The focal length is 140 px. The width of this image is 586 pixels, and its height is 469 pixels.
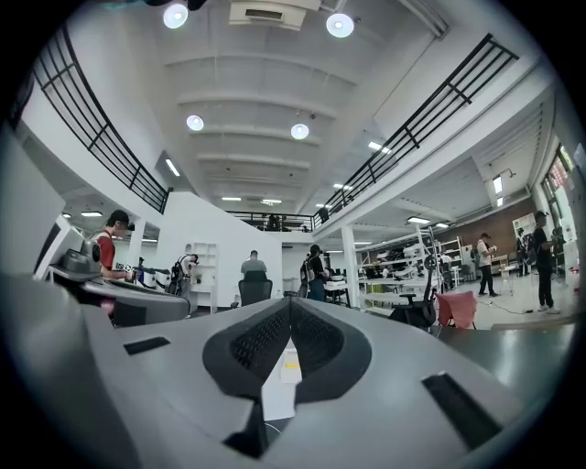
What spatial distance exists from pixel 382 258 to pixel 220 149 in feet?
22.190

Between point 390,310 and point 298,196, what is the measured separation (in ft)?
23.167

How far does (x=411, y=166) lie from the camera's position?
5.763 feet

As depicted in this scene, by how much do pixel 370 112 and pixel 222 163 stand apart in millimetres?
5932

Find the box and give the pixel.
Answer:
(289, 359)

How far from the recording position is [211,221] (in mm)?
3737

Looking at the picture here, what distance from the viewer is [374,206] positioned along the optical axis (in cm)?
273.8

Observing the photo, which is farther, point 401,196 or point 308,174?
point 308,174

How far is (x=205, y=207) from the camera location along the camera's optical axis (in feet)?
12.424

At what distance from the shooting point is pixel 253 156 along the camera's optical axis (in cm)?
540.2

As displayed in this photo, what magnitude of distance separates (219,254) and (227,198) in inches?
201.19

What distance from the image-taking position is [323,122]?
13.637 feet

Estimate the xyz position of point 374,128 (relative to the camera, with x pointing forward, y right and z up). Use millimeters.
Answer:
(3990, 2969, 3834)

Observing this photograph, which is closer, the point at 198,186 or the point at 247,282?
the point at 247,282

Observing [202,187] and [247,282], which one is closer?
[247,282]

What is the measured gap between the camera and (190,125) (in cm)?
265.9

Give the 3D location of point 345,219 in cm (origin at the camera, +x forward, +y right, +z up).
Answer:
(373.5, 145.2, 35.5)

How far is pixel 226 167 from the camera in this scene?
568.1cm
